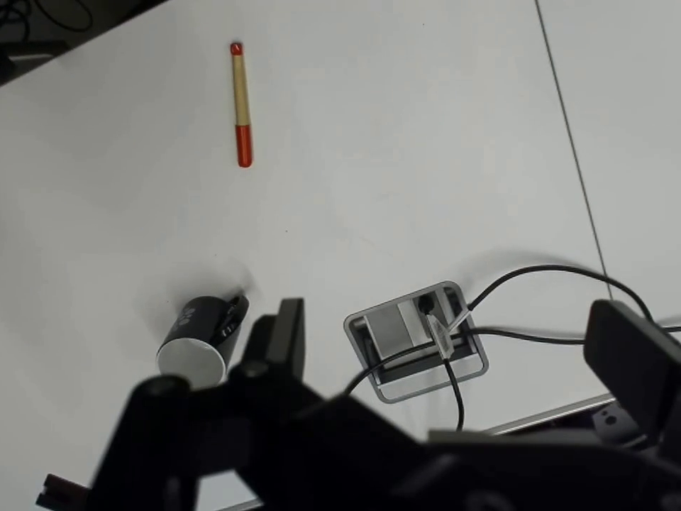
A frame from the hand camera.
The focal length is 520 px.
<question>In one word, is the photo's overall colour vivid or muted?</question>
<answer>Muted</answer>
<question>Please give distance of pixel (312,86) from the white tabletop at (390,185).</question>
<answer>145 mm</answer>
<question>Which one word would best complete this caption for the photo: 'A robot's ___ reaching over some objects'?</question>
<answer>Gripper</answer>
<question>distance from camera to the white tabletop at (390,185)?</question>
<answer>621 mm</answer>
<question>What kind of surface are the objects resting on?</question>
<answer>A plain white tabletop</answer>
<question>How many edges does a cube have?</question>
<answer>Twelve edges</answer>
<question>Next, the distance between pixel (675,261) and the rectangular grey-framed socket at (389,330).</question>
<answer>372 mm</answer>
